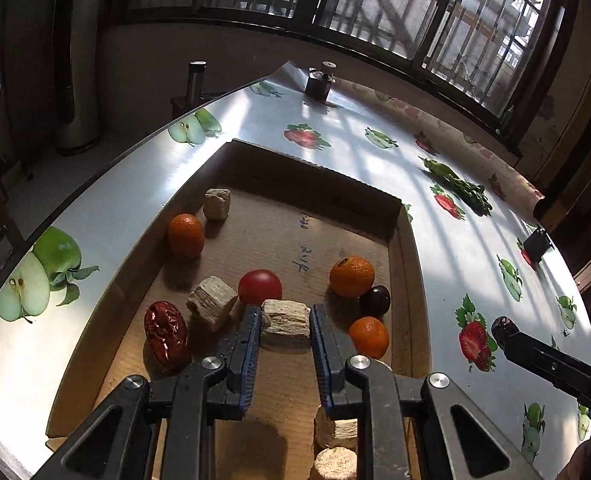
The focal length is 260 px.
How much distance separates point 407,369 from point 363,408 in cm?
13.0

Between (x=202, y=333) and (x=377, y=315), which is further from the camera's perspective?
(x=377, y=315)

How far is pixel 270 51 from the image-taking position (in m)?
1.03

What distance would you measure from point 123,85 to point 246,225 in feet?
5.73

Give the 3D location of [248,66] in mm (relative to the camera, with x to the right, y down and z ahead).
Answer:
(-226, -875, 1101)

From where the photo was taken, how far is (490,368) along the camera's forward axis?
0.20 meters

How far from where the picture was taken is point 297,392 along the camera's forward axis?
0.15 m

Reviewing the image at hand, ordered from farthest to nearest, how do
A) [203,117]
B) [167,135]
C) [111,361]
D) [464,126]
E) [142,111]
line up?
[142,111] > [464,126] > [203,117] > [167,135] > [111,361]

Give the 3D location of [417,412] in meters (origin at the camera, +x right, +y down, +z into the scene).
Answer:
(0.038, 0.052, 0.061)

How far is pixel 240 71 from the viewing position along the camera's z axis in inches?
44.25

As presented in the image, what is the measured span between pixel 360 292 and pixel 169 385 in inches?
6.08

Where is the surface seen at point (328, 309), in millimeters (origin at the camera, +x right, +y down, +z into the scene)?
(25, 53, 196)

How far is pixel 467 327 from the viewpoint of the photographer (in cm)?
22.8

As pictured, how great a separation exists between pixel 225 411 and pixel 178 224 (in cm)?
13.9

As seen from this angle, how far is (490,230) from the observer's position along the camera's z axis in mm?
397

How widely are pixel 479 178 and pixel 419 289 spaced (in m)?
0.59

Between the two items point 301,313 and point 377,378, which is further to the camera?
point 301,313

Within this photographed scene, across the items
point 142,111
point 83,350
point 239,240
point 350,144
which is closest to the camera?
point 83,350

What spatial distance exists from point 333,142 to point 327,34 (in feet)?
3.56

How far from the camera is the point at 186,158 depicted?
0.27 meters

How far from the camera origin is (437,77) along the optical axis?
101.2 centimetres

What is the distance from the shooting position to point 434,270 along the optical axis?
0.27 m

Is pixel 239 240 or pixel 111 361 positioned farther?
pixel 239 240
